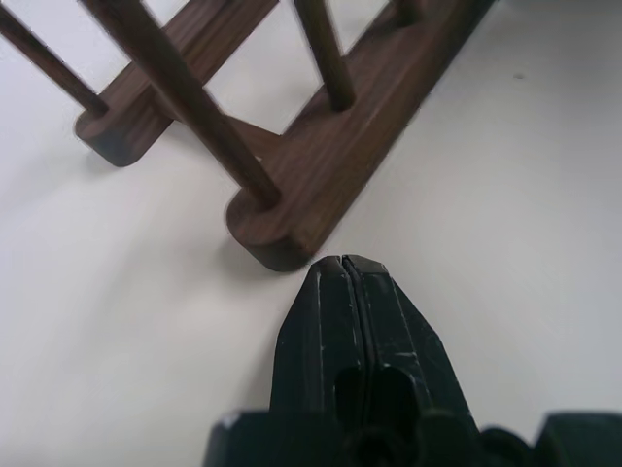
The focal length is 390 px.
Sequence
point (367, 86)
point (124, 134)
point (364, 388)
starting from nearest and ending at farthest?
point (364, 388) < point (367, 86) < point (124, 134)

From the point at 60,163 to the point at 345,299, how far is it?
15.9 centimetres

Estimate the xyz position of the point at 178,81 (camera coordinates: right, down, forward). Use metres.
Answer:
(-0.026, -0.030, 0.073)

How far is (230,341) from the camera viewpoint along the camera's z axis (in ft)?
0.342

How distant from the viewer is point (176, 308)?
114mm

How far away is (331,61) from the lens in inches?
4.02

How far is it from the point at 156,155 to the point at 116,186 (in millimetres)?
20

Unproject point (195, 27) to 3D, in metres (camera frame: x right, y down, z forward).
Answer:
(-0.050, -0.090, 0.163)

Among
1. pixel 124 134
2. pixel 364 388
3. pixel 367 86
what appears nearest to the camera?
pixel 364 388

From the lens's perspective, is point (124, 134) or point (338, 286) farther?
point (124, 134)

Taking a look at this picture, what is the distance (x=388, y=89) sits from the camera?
11.5 centimetres

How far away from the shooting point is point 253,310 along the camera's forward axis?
10.7 cm

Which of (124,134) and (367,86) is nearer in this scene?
(367,86)

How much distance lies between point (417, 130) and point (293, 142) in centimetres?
4.1

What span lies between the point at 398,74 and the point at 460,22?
34mm

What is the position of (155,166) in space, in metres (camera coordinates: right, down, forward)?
(-0.061, -0.028, 0.150)

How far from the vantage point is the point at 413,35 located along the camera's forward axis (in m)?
0.123

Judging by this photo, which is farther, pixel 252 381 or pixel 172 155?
pixel 172 155

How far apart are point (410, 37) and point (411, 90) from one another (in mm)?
19

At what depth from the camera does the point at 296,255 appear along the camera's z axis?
0.105m

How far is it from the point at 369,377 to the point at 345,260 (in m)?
0.046

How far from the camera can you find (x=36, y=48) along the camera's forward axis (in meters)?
0.132

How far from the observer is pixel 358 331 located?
0.067 m
